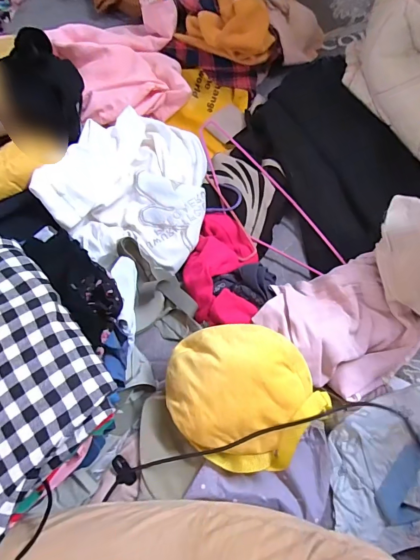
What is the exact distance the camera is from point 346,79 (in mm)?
677

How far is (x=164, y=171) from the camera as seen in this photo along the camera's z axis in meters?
0.643

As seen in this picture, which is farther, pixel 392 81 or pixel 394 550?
pixel 392 81

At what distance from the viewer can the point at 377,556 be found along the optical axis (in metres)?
0.371

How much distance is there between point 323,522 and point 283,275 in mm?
354

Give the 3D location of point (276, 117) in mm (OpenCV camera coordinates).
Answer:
(125, -306, 693)

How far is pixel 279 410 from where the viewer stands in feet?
1.416

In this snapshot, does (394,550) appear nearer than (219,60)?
Yes

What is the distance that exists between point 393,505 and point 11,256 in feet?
1.849

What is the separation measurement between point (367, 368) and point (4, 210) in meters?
0.604

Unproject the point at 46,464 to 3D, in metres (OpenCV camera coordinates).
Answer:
(-0.159, 0.179, 0.359)

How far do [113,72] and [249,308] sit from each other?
1.801ft

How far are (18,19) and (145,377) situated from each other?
932 mm

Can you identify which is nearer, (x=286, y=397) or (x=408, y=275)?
(x=286, y=397)

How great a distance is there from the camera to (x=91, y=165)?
0.601 metres

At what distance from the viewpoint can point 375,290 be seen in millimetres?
548

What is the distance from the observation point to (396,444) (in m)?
0.487

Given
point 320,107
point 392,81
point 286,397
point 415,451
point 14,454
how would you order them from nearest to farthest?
point 14,454
point 286,397
point 415,451
point 392,81
point 320,107

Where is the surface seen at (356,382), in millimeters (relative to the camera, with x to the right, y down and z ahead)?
(198, 139, 500)

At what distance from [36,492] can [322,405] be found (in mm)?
334

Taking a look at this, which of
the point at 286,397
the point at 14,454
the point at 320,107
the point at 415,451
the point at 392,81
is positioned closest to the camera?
the point at 14,454

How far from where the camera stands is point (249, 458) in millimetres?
460

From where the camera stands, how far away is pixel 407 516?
0.461 m
